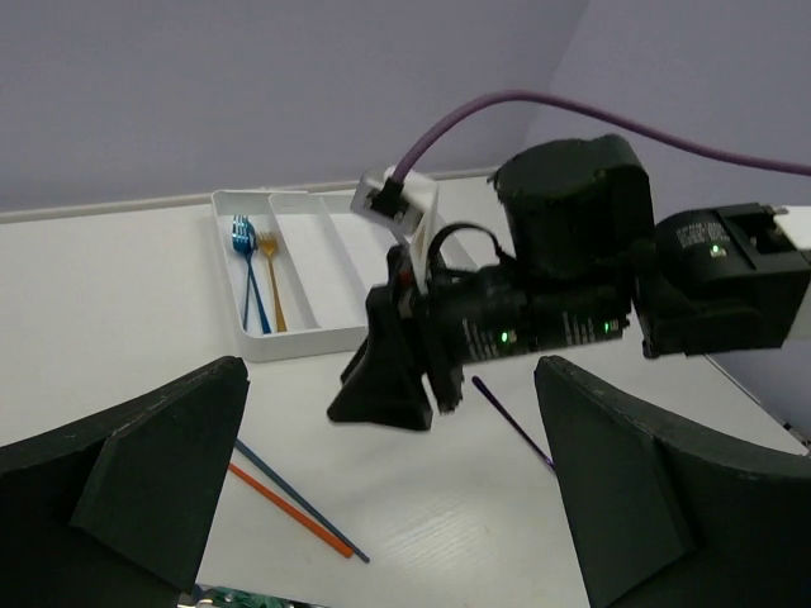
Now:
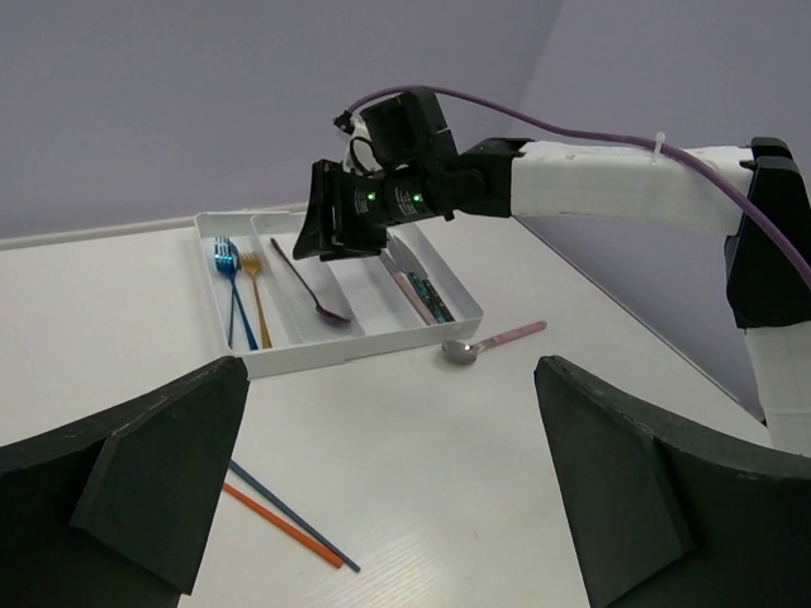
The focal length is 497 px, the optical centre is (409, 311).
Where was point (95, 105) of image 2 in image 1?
[113, 76]
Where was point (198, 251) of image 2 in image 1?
[214, 229]
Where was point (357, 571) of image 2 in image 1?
[367, 562]
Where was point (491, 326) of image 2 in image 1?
hidden
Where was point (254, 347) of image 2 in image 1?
[267, 331]
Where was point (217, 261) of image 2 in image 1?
[234, 240]
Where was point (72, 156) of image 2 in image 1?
[90, 128]
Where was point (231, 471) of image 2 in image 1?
[242, 456]
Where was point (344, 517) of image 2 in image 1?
[354, 507]
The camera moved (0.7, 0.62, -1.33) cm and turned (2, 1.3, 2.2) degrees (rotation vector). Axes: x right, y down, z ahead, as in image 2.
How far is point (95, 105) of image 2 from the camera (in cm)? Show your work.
Same point in image 1: (113, 76)
Lens distortion: small
Corrected for the turn = (113, 76) rotated by (-2, -1.3, -2.2) degrees = (94, 105)
Disparity in x = 94 − 95 = -1 px, too small to triangulate
Depth by eye ≈ 57.8 cm
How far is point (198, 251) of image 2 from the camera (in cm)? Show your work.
Same point in image 1: (214, 229)
Lens distortion: small
Corrected for the turn = (214, 229) rotated by (-2, -1.3, -2.2) degrees = (199, 254)
Disparity in y = 254 − 251 = 3 px, too small to triangulate
Depth by eye ≈ 67.6 cm
